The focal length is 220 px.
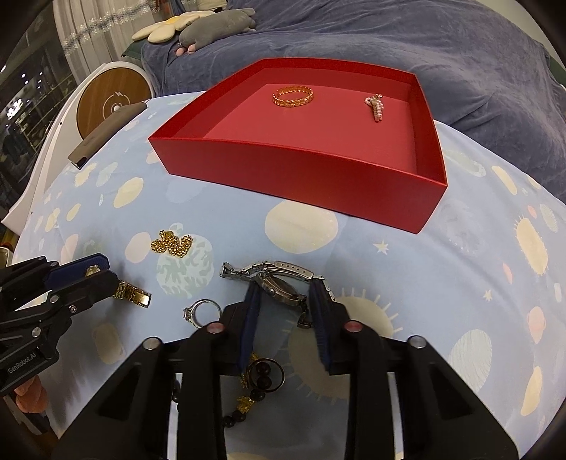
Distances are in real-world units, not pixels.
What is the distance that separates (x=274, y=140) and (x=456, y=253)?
7.61 inches

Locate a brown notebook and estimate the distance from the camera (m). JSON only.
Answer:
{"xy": [106, 138], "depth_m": 0.310}

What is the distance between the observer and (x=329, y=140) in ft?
0.653

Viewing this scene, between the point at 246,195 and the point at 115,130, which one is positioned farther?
the point at 115,130

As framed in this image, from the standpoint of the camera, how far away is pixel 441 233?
12.9cm

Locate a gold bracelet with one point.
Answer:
[293,96]

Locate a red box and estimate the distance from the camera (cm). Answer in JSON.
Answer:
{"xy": [301, 166], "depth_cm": 12.8}

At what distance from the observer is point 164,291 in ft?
0.441

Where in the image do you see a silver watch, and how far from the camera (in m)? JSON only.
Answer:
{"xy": [279, 281], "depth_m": 0.126}

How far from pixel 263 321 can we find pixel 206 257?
2.40 inches

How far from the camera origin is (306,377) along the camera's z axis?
98 millimetres

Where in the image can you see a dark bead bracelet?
(260, 380)

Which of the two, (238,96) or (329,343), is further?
(238,96)

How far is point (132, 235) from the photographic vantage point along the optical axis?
165 mm

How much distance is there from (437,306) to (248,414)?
0.426ft

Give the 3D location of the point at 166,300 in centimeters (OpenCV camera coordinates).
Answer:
(-8.1, 4.9, 13.1)

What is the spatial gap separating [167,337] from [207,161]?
0.134 metres

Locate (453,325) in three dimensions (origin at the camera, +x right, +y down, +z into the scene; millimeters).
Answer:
(108, 61, 96)

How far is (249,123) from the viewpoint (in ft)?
0.771

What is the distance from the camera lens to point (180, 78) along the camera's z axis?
2.535ft

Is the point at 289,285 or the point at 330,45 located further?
the point at 330,45

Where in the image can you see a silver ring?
(202,311)

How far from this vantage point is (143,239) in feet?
0.529
